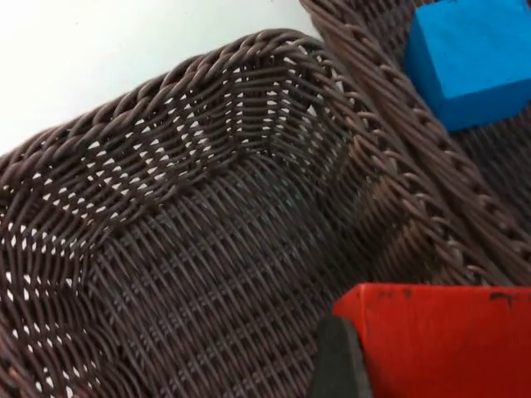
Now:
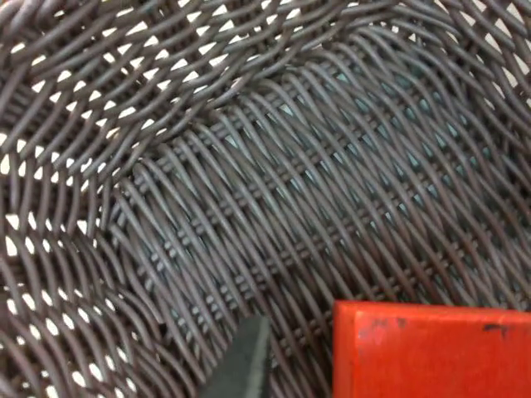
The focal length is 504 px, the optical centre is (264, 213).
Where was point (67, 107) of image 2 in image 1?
[63, 207]
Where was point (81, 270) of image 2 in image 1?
[68, 310]
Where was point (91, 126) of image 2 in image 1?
[78, 219]
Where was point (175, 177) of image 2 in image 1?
[131, 249]
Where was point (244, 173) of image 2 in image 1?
[175, 246]
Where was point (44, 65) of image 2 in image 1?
[51, 185]
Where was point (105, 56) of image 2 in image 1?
[88, 177]
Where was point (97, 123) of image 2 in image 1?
[81, 216]
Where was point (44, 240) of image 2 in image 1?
[46, 291]
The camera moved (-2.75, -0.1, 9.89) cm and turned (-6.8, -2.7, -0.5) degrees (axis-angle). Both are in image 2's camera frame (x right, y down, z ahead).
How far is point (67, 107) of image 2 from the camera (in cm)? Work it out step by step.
In image 1: (63, 207)
Lens distortion: small
Without the rotation = (63, 207) rotated by (6.8, 2.7, 0.5) degrees = (89, 146)
Disparity in y = 146 - 107 = 39 px
Pixels from centre = 146 - 213 = -67 px
Depth = (focal length × move down - pixels from centre × move ahead) / disparity = (504 × (-0.1) - (-67) × 9.89) / 39 = (-50.4 - (-662.63)) / 39 = 612.23 / 39 = 15.7 cm
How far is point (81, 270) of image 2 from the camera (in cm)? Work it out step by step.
In image 1: (68, 310)
Lens distortion: small
Without the rotation = (68, 310) rotated by (6.8, 2.7, 0.5) degrees = (97, 246)
Disparity in y = 246 - 270 = -24 px
Pixels from centre = 246 - 213 = 33 px
Depth = (focal length × move down - pixels from centre × move ahead) / disparity = (504 × (-0.1) - 33 × 9.89) / (-24) = (-50.4 - 326.37) / (-24) = -376.77 / (-24) = 15.7 cm
